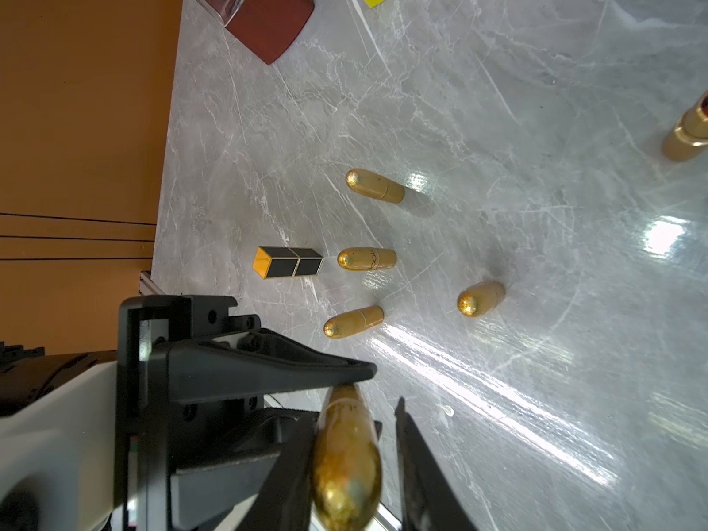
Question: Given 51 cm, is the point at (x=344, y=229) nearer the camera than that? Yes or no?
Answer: yes

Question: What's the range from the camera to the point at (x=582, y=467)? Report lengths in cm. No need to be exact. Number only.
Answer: 20

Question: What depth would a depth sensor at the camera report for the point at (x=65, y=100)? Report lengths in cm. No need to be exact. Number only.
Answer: 49

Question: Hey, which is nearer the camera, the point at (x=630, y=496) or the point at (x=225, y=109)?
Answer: point at (x=630, y=496)

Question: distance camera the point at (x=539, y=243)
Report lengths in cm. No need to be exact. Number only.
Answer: 22

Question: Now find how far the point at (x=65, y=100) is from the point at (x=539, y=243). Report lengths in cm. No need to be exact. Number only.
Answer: 71

